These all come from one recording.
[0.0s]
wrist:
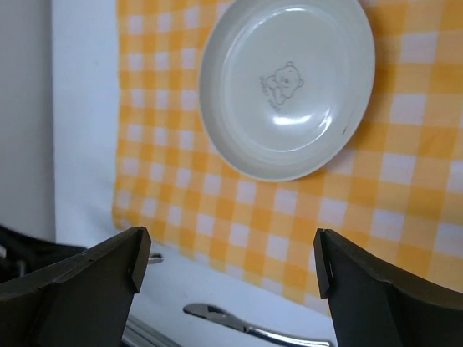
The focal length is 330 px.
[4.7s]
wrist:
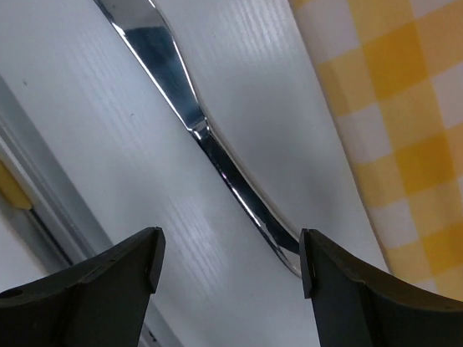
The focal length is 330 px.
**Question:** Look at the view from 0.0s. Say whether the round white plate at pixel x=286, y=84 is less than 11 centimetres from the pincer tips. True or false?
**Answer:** False.

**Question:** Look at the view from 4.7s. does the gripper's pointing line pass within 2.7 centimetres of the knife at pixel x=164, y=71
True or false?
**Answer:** False.

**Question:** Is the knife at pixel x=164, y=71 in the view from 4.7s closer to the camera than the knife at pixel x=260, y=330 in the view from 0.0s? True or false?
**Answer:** True.

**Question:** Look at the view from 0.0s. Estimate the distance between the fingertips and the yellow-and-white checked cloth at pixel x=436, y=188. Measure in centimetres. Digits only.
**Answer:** 20.3

